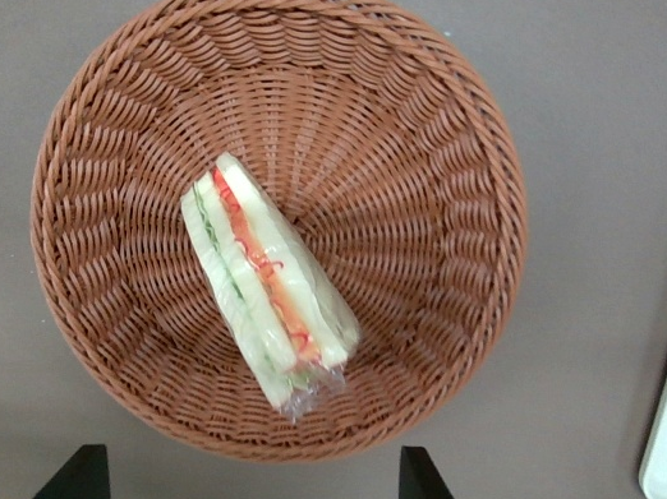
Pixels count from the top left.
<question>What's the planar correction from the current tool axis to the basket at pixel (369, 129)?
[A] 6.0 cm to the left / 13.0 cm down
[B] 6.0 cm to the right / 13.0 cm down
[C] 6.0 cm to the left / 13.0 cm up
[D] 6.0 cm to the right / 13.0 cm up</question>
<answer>[D] 6.0 cm to the right / 13.0 cm up</answer>
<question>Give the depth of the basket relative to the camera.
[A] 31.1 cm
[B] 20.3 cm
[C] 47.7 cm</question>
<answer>[A] 31.1 cm</answer>
